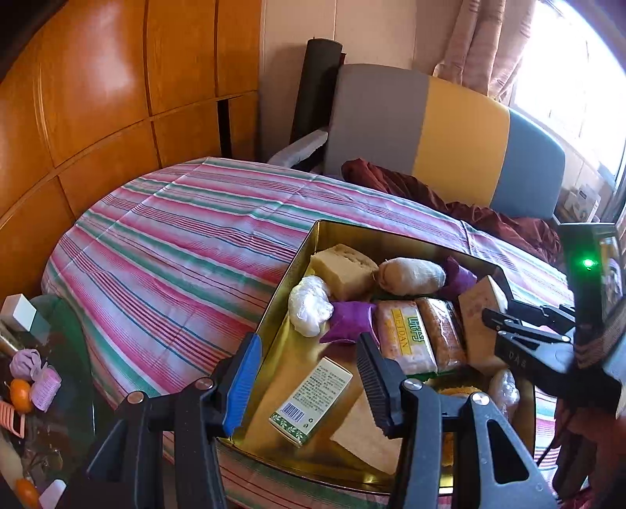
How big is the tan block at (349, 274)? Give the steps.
Actual size ≈ 7.1 cm
Edges: (329, 247), (364, 295)
Apparent size = √((364 − 329)² + (295 − 247)²) = 59 px
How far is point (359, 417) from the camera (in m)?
0.145
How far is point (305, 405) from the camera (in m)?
0.155
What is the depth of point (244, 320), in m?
0.250
